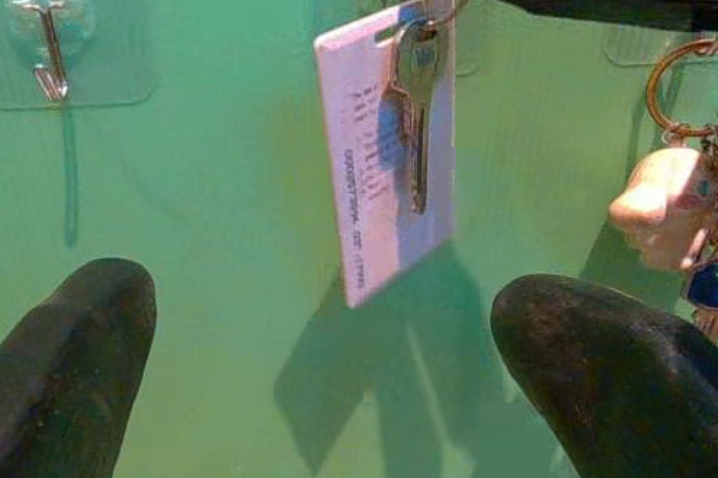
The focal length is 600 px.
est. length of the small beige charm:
3.7 centimeters.
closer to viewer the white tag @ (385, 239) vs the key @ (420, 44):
The key.
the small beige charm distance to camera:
17.5 centimeters.
